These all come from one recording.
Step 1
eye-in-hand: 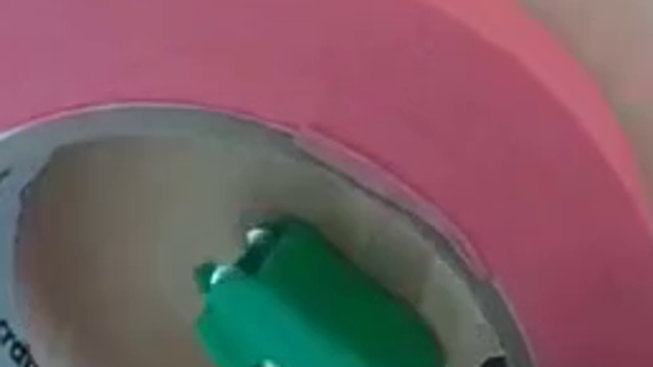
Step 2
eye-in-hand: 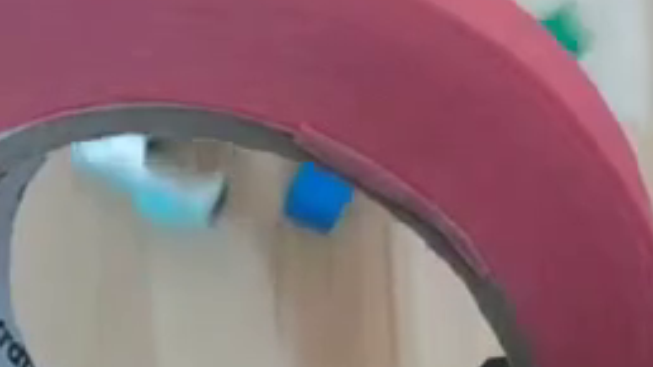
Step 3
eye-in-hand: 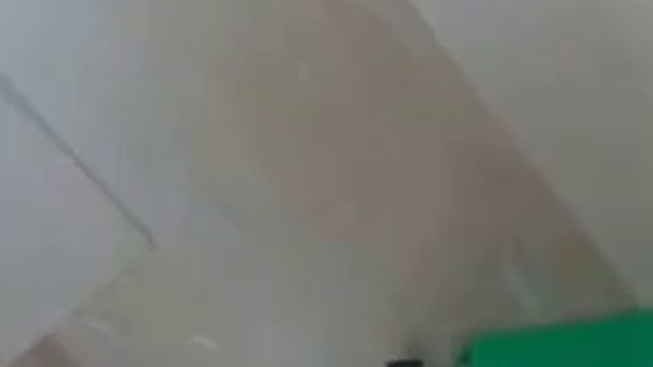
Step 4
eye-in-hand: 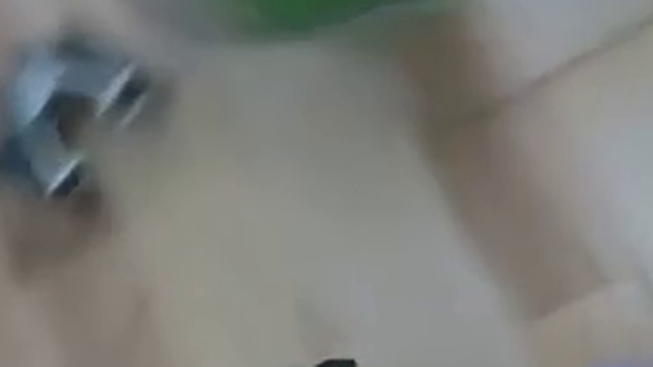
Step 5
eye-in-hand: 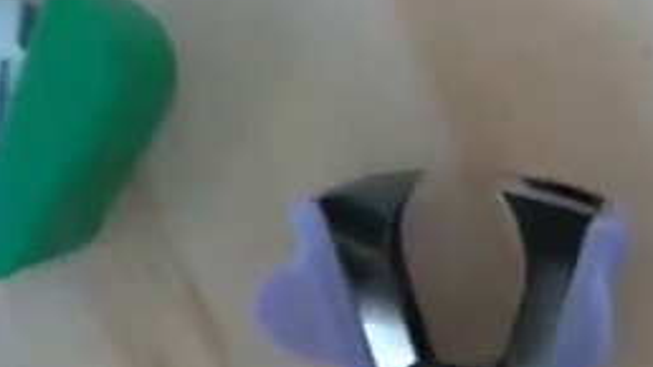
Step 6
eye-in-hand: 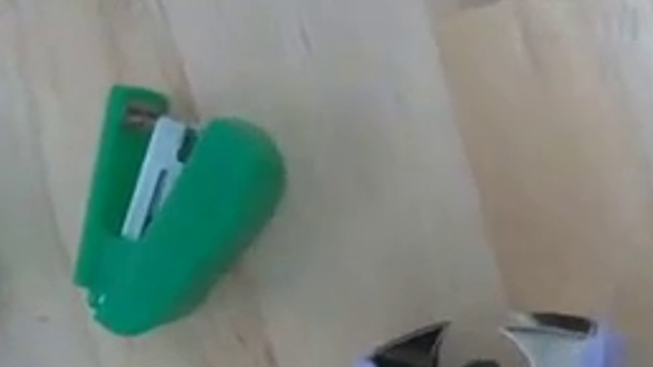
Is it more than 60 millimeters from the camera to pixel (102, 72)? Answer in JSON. {"result": true}
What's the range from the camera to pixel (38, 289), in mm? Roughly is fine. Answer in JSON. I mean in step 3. {"result_mm": 113}
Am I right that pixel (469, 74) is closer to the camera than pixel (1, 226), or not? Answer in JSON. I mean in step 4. {"result": true}
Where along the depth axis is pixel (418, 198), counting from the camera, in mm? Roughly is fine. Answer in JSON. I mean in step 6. {"result_mm": 145}
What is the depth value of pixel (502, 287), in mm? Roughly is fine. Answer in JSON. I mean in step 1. {"result_mm": 85}
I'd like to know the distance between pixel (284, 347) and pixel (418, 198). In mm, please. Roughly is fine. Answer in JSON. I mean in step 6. {"result_mm": 37}
